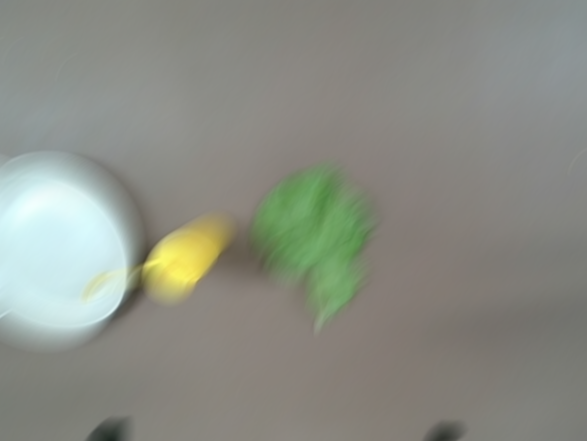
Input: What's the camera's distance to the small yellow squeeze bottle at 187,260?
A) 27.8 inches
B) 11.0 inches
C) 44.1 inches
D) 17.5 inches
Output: D) 17.5 inches
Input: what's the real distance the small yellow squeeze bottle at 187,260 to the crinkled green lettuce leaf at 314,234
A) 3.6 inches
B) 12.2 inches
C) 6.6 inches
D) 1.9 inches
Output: C) 6.6 inches
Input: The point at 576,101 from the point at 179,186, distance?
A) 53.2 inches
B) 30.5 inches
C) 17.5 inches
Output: C) 17.5 inches
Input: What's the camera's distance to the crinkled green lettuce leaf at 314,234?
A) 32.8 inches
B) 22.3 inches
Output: B) 22.3 inches
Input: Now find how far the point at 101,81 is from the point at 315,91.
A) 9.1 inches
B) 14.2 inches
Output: A) 9.1 inches
